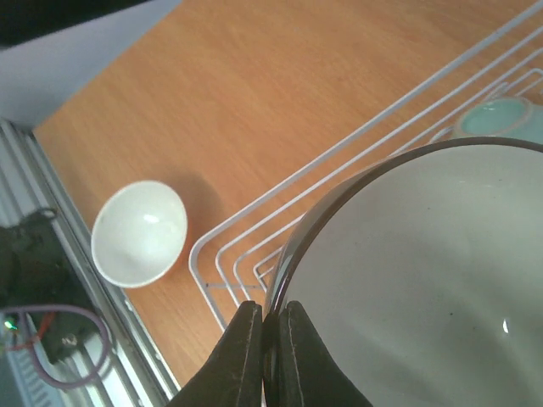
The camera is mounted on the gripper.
Compute the depth of the point at 260,278 in camera coordinates. No need to be exact. 359mm
Which is more close to camera, the point at 428,213 or the point at 333,153? the point at 428,213
What's the distance to the point at 64,242 from the camera position? No need to be exact. 433mm
How far from the point at 333,153 is the point at 428,213? No need to be exact. 266mm
